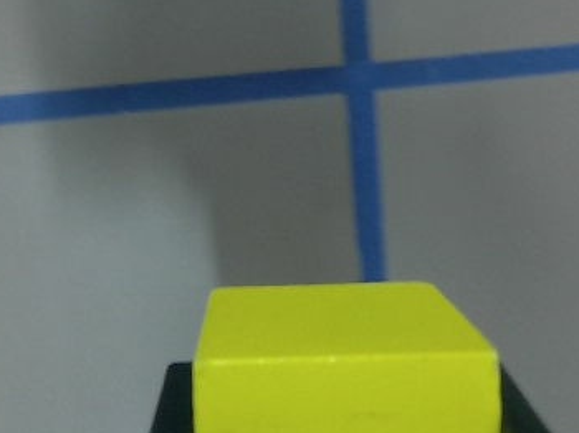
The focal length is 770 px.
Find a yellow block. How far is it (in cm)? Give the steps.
Location: (348, 397)
Endpoints: (194, 401), (500, 401)
Size in the image = 500 - 194 = 306 px
Real size: about 5.2 cm
Distance = focal length * real size / size in the image = 770 * 5.2 / 306 = 13.1 cm
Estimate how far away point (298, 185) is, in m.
0.27
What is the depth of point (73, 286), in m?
0.26
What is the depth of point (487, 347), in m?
0.13
